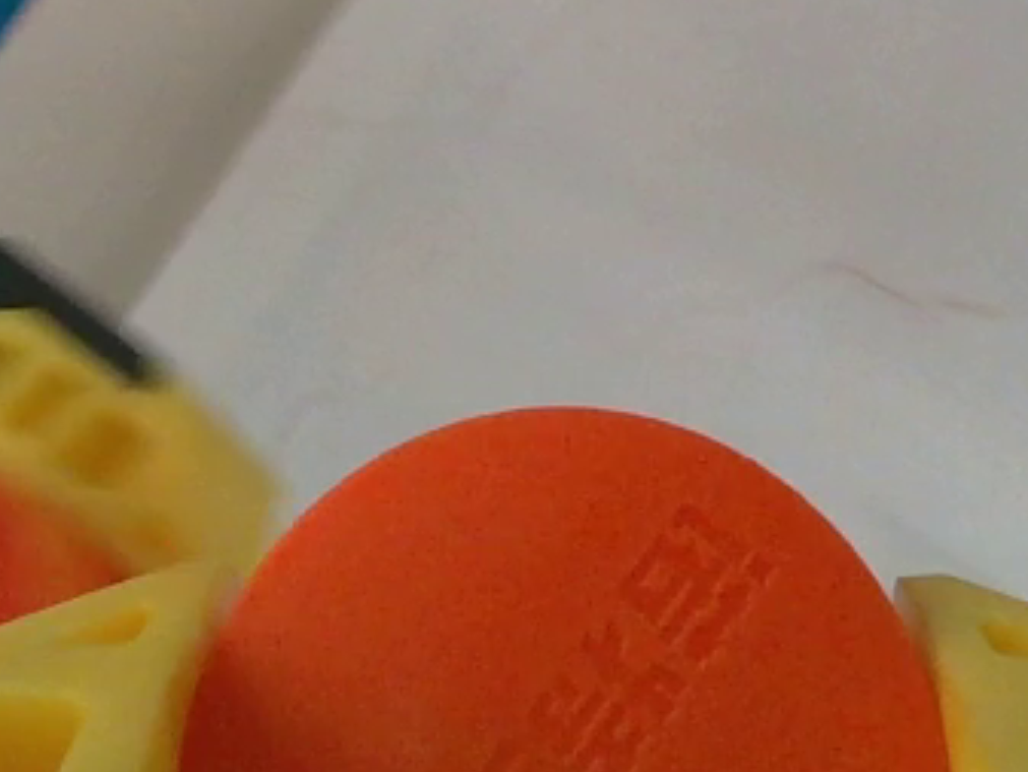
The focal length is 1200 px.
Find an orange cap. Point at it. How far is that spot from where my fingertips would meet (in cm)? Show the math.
Where the fingertips would meet: at (572, 639), depth: about 9.4 cm
Orange cap: at (556, 681), depth: about 7.5 cm
Ahead = object depth - fingertip depth = 7.5 - 9.4 = -1.9 cm
Right of the fingertips: about -0.1 cm
Down from the fingertips: about -0.4 cm
Straight-line distance = sqrt(ahead^2 + right^2 + down^2) = sqrt((-1.9)^2 + (-0.1)^2 + (-0.4)^2) = 1.9 cm
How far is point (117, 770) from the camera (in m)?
0.063
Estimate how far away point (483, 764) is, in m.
0.072
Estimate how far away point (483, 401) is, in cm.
49.2
